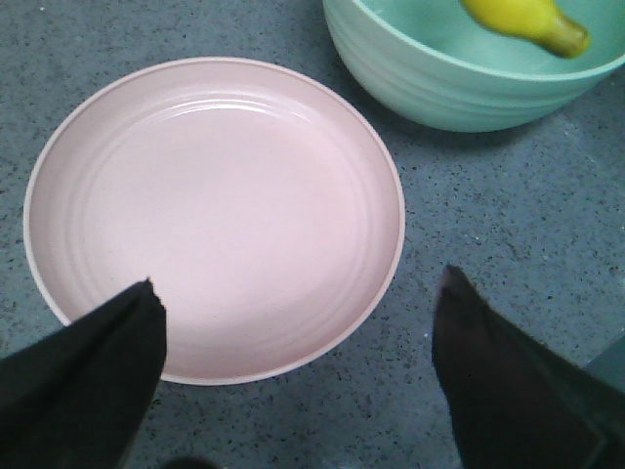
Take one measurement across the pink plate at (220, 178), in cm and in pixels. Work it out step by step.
True span: about 19.3 cm
Edge pixels: (58, 128), (374, 305)
Apparent span = sqrt((374 - 58)^2 + (305 - 128)^2) = 362 px
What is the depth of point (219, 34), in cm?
35.3
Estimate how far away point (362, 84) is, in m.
0.293
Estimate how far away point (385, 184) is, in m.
0.278
